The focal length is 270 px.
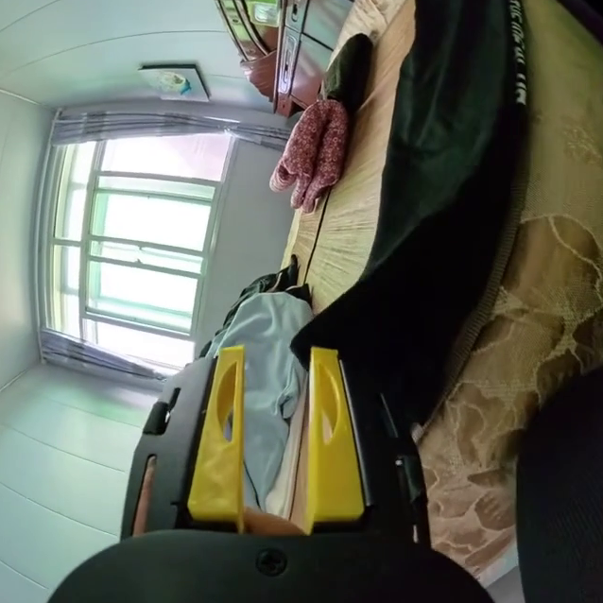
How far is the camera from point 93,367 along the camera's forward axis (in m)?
2.64

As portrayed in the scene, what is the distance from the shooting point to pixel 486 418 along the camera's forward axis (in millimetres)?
155

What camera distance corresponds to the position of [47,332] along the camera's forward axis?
8.042 ft

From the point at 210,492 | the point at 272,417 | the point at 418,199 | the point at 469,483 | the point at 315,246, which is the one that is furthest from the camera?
the point at 315,246

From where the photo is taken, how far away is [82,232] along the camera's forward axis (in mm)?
2380

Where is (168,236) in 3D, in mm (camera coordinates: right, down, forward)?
(-1354, -724, 2557)

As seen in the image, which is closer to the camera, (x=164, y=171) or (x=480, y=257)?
(x=480, y=257)

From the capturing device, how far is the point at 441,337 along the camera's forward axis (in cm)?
19.9

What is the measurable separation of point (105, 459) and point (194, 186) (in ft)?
9.15

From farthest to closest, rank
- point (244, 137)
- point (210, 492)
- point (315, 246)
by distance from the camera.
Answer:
point (244, 137)
point (315, 246)
point (210, 492)

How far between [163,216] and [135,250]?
498mm

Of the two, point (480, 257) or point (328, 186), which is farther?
point (328, 186)

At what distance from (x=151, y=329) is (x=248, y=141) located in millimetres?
2261

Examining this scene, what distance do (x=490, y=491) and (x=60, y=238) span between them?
3.80 m

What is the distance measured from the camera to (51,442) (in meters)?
1.57

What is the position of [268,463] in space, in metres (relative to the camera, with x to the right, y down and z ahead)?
(-0.072, 0.379, 0.546)

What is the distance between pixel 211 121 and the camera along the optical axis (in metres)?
2.14

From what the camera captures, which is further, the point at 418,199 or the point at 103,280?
the point at 103,280

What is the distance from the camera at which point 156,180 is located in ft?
7.78

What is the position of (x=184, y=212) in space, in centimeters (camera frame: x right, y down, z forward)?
(-114.8, -94.8, 250.5)

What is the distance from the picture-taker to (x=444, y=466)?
0.17 meters

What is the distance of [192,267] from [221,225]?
1.795 ft

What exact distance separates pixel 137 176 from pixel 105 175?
412 mm
